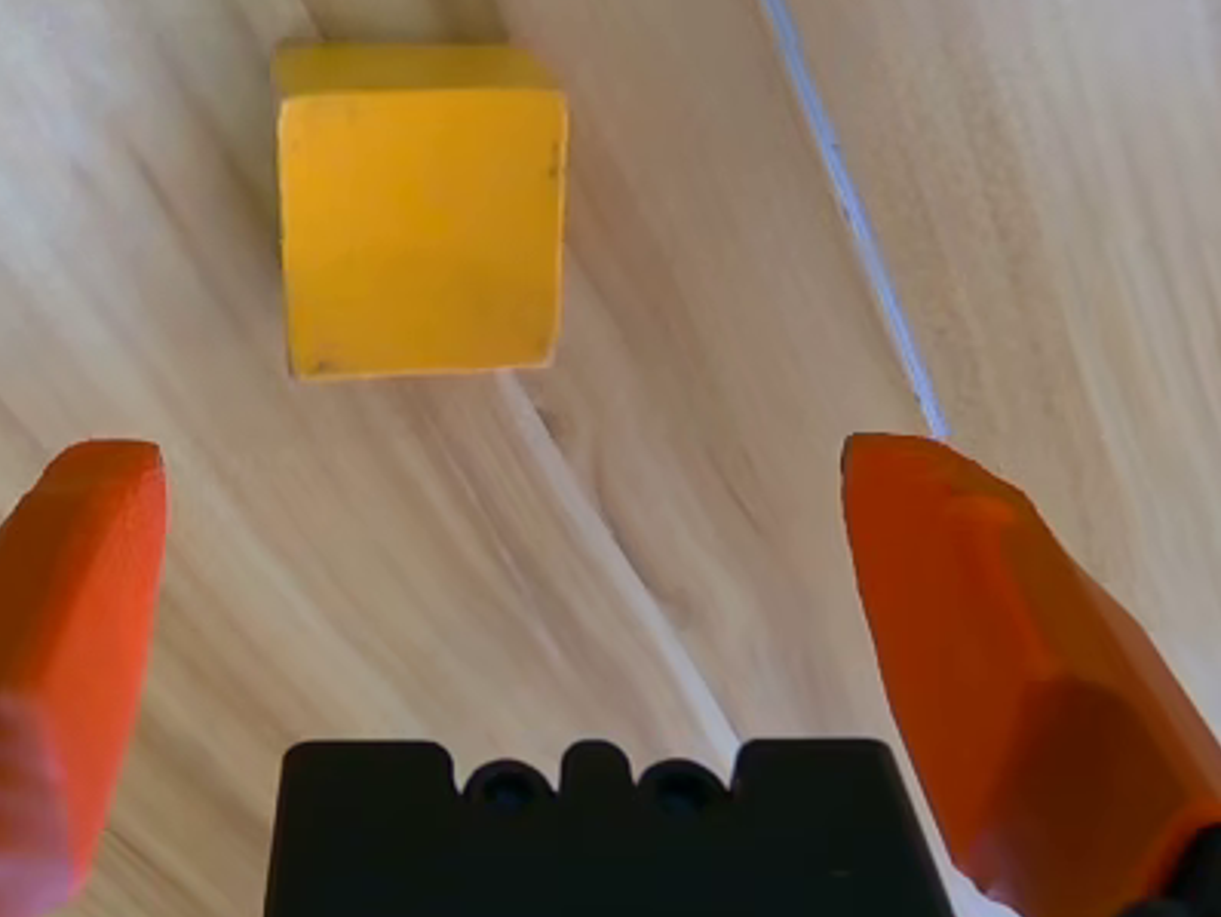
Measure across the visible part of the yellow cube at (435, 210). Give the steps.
Actual size: about 3.8 cm
Endpoints: (283, 210), (562, 210)
Size in pixels = 562 - 283 = 279 px
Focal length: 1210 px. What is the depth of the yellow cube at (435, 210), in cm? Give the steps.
Depth = focal length * actual size / size in pixels = 1210 * 3.8 / 279 = 16.5 cm
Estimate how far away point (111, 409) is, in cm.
20.9
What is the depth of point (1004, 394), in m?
0.238
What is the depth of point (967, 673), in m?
0.117
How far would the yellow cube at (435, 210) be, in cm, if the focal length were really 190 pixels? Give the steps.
Depth = focal length * actual size / size in pixels = 190 * 3.8 / 279 = 2.6 cm
